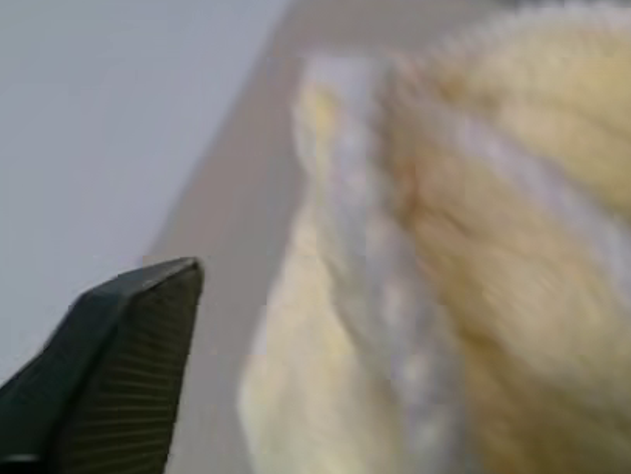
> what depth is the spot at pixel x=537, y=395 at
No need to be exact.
7 centimeters
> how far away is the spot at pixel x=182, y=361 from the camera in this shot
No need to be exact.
9 centimeters
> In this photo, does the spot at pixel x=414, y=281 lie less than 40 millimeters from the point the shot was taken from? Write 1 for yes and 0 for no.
0
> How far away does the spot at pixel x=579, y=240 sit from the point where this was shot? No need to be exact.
7 centimeters
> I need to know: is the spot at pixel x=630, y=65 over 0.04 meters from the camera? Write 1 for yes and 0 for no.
1
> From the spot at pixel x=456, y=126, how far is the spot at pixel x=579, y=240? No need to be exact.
2 centimeters
